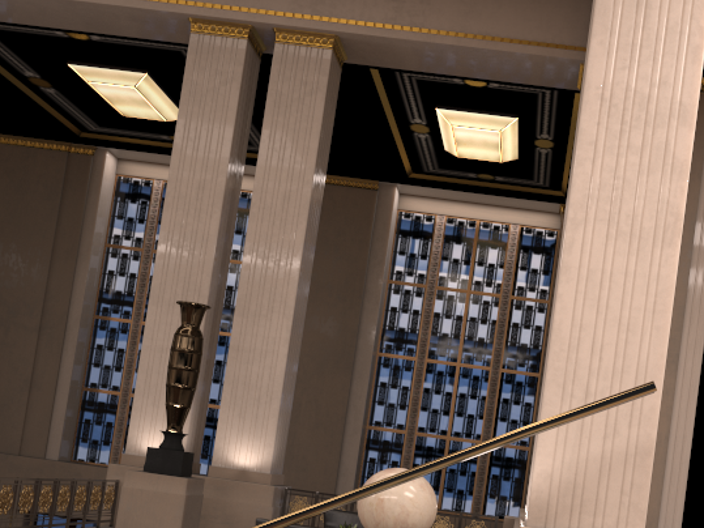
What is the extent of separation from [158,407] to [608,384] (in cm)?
802

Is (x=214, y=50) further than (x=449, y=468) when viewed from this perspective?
No

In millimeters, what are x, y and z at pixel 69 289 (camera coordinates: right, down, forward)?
(-5008, 492, 21288)

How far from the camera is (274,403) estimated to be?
44.4ft

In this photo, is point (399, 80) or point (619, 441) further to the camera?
point (399, 80)

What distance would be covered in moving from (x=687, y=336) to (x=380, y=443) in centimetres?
861

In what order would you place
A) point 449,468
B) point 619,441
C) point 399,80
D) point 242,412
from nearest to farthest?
point 619,441
point 242,412
point 399,80
point 449,468

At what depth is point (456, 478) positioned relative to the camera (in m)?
20.3

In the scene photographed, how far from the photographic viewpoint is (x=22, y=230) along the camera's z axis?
70.8 ft

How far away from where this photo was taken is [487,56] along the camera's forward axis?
1404 cm

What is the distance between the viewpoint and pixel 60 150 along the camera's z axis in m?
21.8

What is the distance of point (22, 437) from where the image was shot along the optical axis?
20892mm

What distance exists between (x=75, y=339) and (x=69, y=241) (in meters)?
1.77

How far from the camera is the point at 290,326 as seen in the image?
13.7 metres

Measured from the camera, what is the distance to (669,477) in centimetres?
1274

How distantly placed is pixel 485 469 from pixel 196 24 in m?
9.58

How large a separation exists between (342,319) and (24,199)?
6.18 metres

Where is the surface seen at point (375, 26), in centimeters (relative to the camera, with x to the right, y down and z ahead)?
(30, -276, 1403)

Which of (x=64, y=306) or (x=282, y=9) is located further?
(x=64, y=306)

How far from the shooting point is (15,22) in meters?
15.8

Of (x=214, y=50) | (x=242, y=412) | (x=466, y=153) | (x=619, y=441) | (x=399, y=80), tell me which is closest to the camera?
(x=619, y=441)

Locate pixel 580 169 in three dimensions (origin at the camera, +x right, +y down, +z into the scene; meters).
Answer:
(1.38, -0.57, 6.98)

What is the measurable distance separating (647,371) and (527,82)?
8498mm
